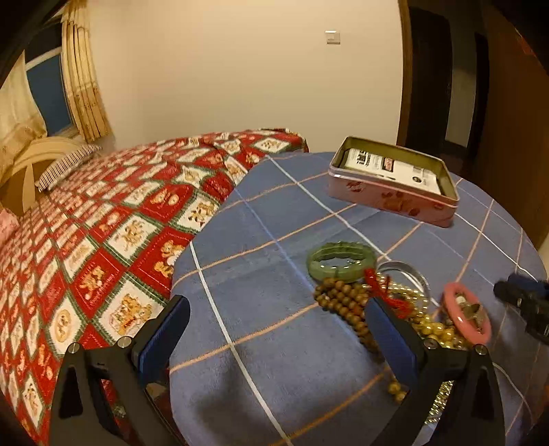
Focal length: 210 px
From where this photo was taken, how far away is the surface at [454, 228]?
23.1 cm
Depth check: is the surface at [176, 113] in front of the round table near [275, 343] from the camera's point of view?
nope
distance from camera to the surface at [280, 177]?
34.2 cm
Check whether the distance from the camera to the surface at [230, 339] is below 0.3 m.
yep
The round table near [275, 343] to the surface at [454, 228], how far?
29.3 cm
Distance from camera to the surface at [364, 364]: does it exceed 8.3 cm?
yep
